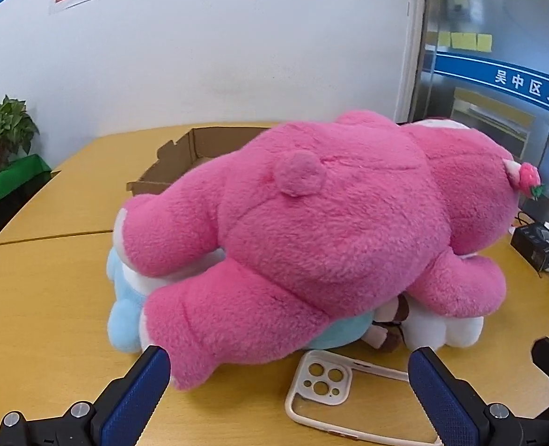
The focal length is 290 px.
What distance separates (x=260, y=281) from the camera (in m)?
0.173

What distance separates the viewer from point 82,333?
0.257 m

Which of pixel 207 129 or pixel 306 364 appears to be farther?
pixel 207 129

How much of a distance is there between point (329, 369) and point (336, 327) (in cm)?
5.6

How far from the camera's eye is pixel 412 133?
0.209 meters

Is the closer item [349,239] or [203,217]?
[349,239]

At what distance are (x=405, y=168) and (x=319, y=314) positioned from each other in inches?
4.41

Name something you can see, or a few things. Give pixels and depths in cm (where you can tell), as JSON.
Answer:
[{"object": "open cardboard box", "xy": [181, 162], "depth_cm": 59.9}, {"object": "clear phone case", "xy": [340, 396]}, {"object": "wooden table", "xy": [36, 316]}, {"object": "large pink bear", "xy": [317, 241], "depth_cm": 15.3}, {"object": "pale blue plush toy", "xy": [125, 316], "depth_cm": 22.3}, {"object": "white plush toy", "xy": [439, 330], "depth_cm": 24.0}]

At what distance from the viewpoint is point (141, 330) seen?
0.180 m

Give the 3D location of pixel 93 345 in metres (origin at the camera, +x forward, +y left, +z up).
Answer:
(0.248, 0.199, -0.123)

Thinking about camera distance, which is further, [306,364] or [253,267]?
[306,364]

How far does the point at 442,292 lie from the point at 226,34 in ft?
3.668

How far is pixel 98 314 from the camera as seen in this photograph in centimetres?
28.2

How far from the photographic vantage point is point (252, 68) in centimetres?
100.9

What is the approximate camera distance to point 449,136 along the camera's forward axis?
0.637 ft

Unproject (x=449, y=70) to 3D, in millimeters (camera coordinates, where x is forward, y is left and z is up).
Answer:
(934, -711, 676)

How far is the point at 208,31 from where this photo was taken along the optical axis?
2.981 ft

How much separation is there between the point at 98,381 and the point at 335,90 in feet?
3.890
